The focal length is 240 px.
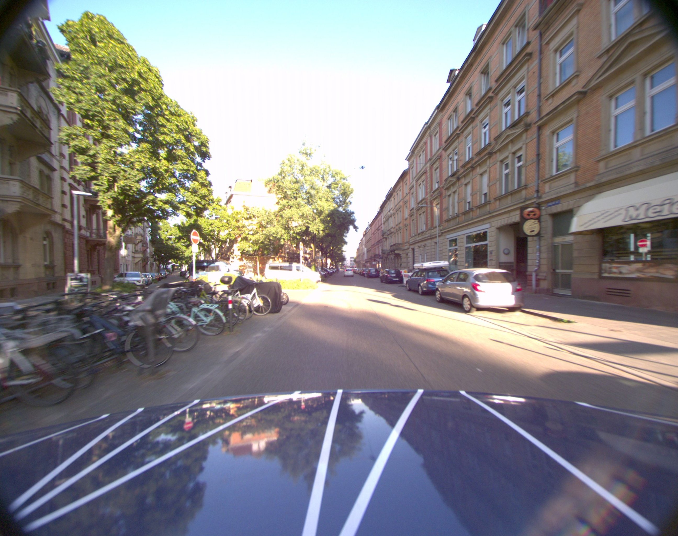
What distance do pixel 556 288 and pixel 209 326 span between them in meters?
13.8

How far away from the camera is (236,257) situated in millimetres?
40592

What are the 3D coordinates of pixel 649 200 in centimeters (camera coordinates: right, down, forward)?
(813, -184, 626)

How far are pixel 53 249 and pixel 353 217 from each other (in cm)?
2320

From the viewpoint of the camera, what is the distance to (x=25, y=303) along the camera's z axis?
449 inches

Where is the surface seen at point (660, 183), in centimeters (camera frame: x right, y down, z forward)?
(871, -238, 648)

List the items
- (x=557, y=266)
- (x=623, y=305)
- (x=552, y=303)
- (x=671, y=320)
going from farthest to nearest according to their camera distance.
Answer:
1. (x=557, y=266)
2. (x=552, y=303)
3. (x=623, y=305)
4. (x=671, y=320)

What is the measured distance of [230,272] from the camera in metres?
25.8

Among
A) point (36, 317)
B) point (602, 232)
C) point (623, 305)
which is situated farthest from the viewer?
point (602, 232)

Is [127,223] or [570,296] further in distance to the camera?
[127,223]

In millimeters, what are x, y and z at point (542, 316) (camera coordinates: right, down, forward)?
(6347, 1428, 7484)

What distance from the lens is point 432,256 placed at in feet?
81.7

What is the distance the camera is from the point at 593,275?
8.88 m

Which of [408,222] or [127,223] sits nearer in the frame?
[127,223]

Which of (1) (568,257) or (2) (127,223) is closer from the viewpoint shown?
(1) (568,257)

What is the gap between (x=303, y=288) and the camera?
675 inches

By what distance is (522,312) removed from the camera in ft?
25.3

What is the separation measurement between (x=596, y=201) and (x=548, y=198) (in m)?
2.49

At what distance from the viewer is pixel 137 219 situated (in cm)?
1461

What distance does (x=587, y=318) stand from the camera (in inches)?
279

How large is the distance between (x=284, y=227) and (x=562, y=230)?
2252 cm

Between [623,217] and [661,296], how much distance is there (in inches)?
104

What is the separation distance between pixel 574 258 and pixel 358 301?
29.5 ft
